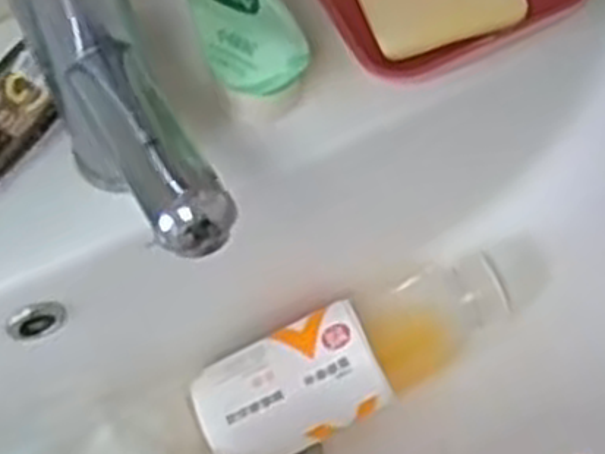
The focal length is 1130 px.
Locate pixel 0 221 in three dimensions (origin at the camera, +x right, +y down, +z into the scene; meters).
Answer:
(-0.160, -0.003, 0.628)

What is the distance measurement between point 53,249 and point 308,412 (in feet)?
0.549

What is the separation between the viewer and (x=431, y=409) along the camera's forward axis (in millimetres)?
670

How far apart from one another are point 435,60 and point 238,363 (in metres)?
0.206

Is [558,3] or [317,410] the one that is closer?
[558,3]

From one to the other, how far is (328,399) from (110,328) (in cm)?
13.4

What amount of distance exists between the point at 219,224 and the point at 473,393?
0.325 meters

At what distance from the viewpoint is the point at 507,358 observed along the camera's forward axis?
0.665m

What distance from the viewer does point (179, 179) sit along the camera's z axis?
0.392 m

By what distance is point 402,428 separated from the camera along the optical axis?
26.38 inches

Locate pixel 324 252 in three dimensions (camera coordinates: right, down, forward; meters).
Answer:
(0.014, 0.015, 0.689)

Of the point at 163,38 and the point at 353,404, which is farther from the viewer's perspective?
the point at 353,404

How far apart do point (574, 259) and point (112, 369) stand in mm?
274

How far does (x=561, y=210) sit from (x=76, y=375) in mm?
291

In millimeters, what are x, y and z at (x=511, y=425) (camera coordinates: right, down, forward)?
(123, 116, 656)

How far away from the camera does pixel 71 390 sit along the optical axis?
0.653 meters

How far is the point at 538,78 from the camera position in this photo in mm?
626

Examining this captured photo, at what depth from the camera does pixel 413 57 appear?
1.830 feet

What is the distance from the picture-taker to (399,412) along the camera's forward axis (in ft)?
2.205

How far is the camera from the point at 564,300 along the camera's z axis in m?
0.652

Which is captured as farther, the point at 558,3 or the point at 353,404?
the point at 353,404
